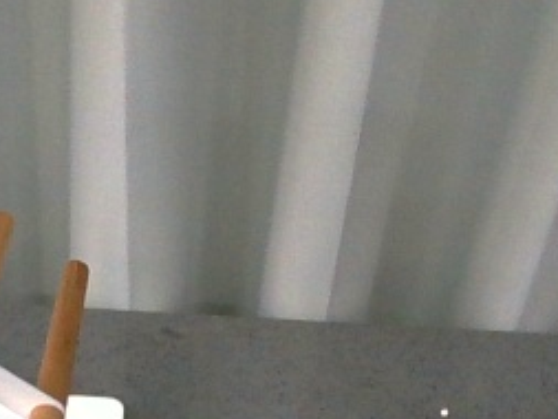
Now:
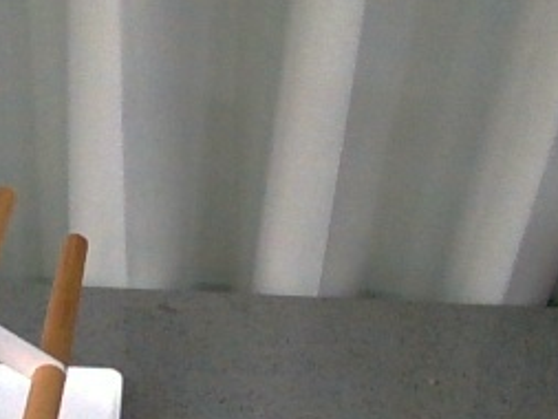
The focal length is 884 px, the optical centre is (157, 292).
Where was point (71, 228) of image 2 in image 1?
[72, 249]
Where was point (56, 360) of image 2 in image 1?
[54, 400]
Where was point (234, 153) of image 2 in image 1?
[242, 172]
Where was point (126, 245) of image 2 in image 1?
[129, 266]
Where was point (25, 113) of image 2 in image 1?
[26, 129]
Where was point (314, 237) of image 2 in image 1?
[323, 260]
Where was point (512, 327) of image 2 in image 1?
[527, 355]
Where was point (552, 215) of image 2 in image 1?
out of view
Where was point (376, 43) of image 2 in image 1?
[390, 62]
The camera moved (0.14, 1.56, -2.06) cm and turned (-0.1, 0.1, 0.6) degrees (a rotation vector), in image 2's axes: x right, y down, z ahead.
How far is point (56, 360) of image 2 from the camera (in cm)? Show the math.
Same point in image 1: (54, 400)
Lens distortion: small
Without the rotation = (54, 400) rotated by (0.1, -0.1, -0.6) degrees = (54, 400)
Parallax in y = 400 - 360 = 40 px
Pixels from centre = 400 - 292 = 108 px
Depth = (focal length * move down - pixels from centre * move ahead) / parallax = (884 * 1.56 - 108 * (-2.06)) / 40 = (1379.04 - (-222.48)) / 40 = 1601.52 / 40 = 40.0 cm
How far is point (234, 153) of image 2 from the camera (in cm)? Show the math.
Same point in image 1: (242, 172)
Lens distortion: small
Without the rotation = (242, 172) rotated by (0.1, -0.1, -0.6) degrees = (239, 170)
Parallax in y = 170 - 153 = 17 px
Pixels from centre = 170 - 292 = -122 px
Depth = (focal length * move down - pixels from centre * move ahead) / parallax = (884 * 1.56 - (-122) * (-2.06)) / 17 = (1379.04 - 251.32) / 17 = 1127.72 / 17 = 66.3 cm
